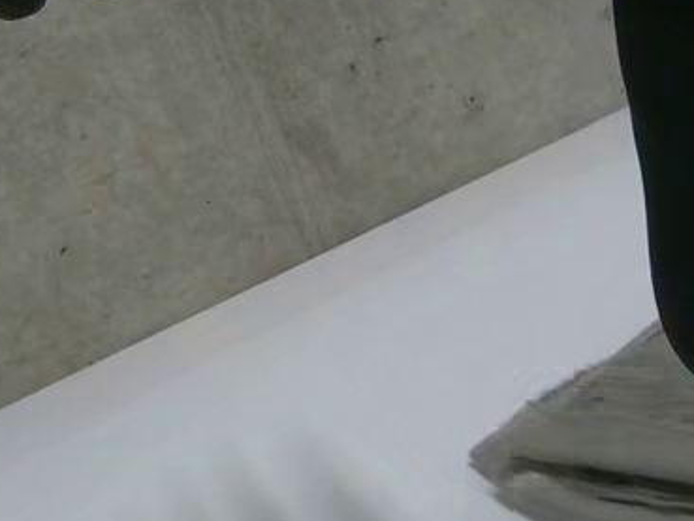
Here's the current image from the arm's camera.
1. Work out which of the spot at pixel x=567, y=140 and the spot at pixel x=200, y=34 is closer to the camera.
the spot at pixel x=200, y=34
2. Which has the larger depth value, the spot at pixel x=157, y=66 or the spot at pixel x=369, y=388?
the spot at pixel x=157, y=66
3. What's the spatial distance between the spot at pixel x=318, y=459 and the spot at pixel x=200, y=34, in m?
0.439 m
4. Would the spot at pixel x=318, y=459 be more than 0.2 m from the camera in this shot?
yes
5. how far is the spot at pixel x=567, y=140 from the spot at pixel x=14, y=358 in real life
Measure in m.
0.577 m
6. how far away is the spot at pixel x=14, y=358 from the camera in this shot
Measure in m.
0.613 m
